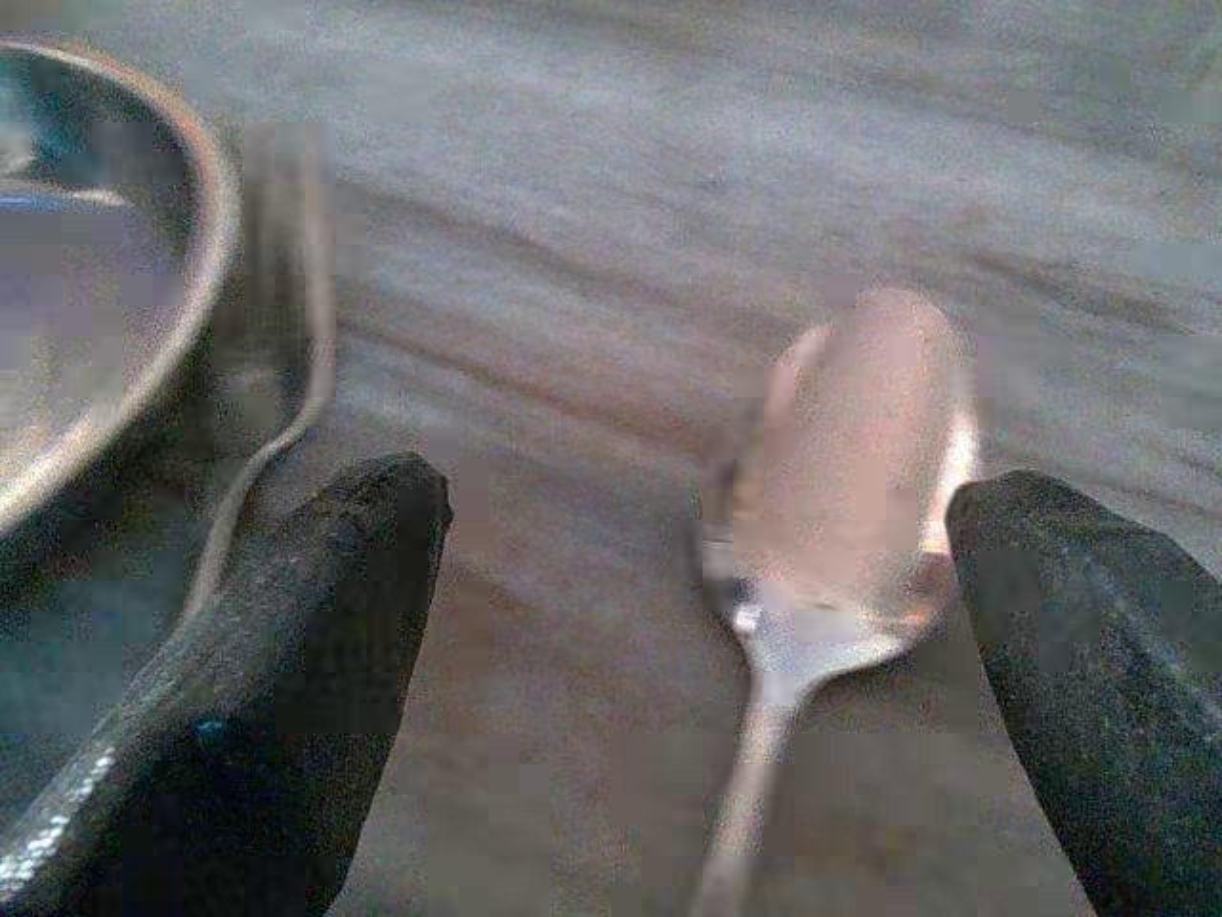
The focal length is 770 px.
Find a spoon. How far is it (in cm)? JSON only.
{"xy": [825, 554], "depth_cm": 11.6}
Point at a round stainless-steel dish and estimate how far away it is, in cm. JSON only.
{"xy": [117, 180], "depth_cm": 16.2}
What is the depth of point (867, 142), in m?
0.204
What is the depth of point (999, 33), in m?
0.241
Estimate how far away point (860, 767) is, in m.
0.110
